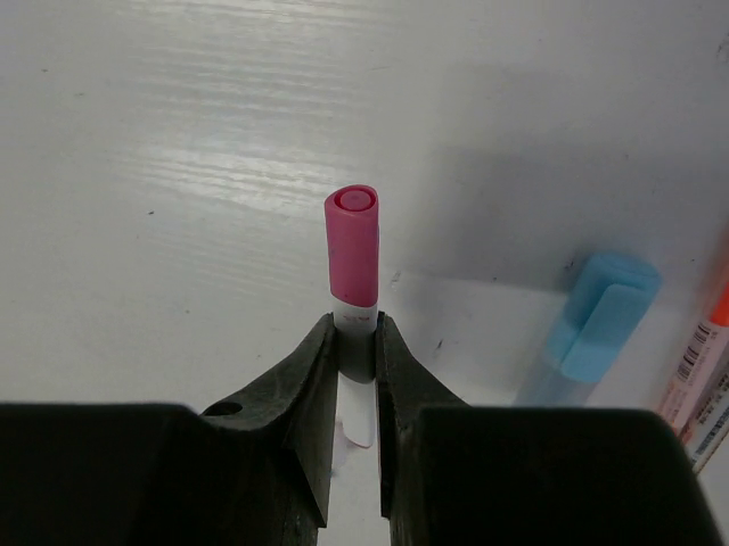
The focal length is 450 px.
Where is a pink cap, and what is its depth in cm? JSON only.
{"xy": [350, 207], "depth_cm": 9.9}
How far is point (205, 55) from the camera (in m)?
0.15
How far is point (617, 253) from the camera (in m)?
0.15
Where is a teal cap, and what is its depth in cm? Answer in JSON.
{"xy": [616, 289], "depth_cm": 14.4}
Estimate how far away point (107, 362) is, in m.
0.24
